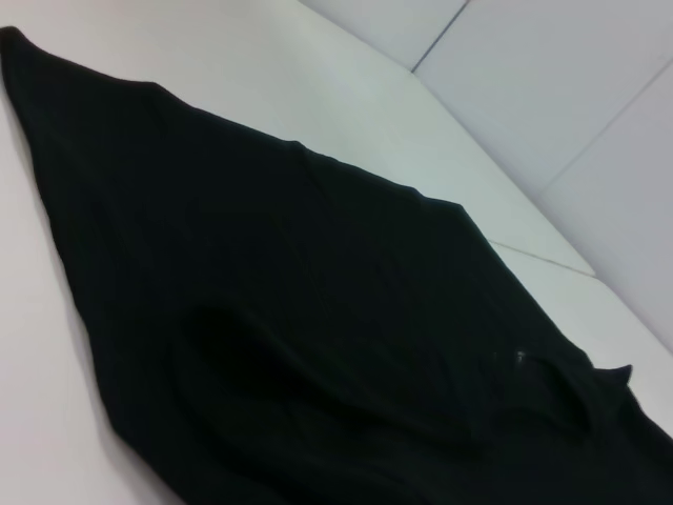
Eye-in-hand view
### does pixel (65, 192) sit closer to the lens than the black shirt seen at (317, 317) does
Yep.

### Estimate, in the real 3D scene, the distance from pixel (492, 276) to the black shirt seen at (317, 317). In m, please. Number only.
0.303

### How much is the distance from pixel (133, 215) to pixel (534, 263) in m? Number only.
0.600

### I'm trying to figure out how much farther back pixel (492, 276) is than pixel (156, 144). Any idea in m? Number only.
0.231

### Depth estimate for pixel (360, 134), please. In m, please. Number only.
0.726

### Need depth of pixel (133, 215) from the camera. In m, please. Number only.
0.328

